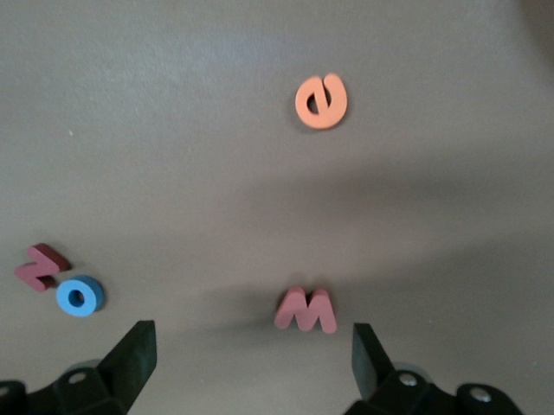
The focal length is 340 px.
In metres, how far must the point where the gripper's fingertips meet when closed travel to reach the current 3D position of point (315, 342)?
0.06

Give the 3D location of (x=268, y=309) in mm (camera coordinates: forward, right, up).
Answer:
(201, -6, -60)

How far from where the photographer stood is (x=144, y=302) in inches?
8.14

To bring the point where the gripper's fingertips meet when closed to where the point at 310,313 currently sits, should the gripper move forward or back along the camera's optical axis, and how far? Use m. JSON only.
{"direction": "forward", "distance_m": 0.027}

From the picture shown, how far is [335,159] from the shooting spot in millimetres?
178

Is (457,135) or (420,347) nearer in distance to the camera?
(457,135)

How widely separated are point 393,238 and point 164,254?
13.3 cm

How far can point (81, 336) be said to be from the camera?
8.51 inches

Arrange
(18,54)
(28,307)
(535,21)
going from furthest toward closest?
(28,307) → (18,54) → (535,21)

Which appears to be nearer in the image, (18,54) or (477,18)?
(477,18)

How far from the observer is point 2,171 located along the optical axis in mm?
195

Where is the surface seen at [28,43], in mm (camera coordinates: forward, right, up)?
(177, -133, 88)

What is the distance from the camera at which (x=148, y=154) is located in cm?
18.5

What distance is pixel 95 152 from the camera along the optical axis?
18.8 centimetres

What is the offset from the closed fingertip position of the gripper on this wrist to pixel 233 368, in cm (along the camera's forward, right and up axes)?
(4.9, -1.9, -4.2)

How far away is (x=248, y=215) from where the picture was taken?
7.44 inches

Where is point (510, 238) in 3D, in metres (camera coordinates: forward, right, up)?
(0.180, 0.126, -0.016)

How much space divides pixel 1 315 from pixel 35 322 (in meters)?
0.02

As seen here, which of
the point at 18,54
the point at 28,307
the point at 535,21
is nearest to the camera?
the point at 535,21

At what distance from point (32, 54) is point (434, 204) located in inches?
9.09

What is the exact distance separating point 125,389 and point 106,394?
2.3 centimetres

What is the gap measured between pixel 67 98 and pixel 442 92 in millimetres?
198

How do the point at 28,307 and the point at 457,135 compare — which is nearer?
the point at 457,135

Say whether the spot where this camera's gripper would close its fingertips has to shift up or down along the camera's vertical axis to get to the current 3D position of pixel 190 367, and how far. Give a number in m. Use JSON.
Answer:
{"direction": "down", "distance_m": 0.043}

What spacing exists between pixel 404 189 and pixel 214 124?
0.354 feet

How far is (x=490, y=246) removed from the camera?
18.2 cm

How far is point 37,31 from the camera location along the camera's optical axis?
0.17 metres
